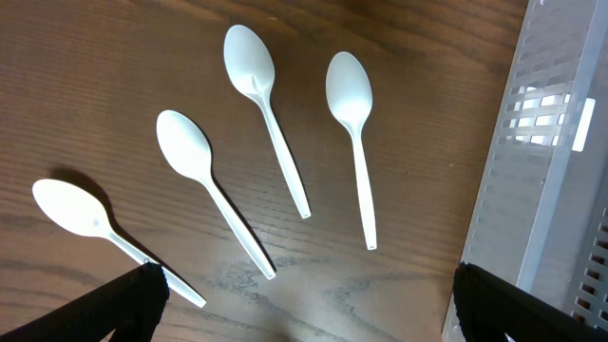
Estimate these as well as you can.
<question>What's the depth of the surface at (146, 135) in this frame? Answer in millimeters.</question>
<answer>roughly 258 mm</answer>
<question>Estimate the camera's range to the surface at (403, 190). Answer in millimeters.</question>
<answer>roughly 269 mm</answer>
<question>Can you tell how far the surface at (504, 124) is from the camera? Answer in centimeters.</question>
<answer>roughly 25.0 cm</answer>
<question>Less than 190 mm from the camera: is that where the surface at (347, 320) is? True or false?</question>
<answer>false</answer>
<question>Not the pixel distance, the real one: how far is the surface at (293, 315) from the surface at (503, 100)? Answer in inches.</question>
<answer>roughly 10.4 in</answer>
